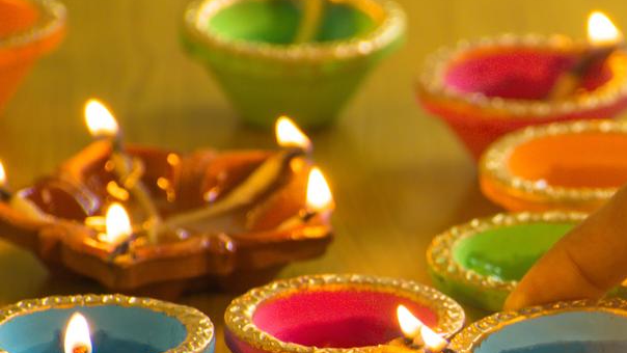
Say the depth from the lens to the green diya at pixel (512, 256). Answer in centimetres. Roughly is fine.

83 cm

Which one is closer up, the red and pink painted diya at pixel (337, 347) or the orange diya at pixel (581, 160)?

the red and pink painted diya

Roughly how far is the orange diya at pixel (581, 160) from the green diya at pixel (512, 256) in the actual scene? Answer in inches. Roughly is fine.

4 in

